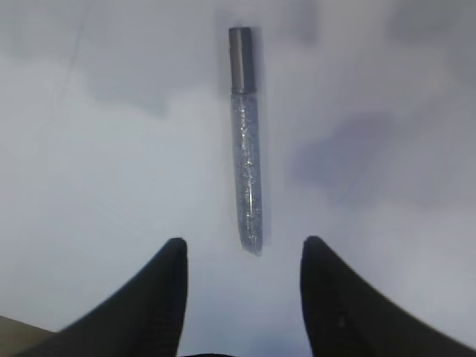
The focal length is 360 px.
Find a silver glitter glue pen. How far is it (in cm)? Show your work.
Location: (247, 172)
Opposite edges: (240, 27), (250, 252)
Size in pixels = √((250 - 240)² + (252 - 27)²) = 225 px
Real size ≈ 12.9 cm
Depth = focal length · real size / size in pixels = 360 · 12.9 / 225 = 20.6 cm
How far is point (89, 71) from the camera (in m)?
0.19
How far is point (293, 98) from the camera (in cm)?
20.6
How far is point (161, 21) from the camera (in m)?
0.19
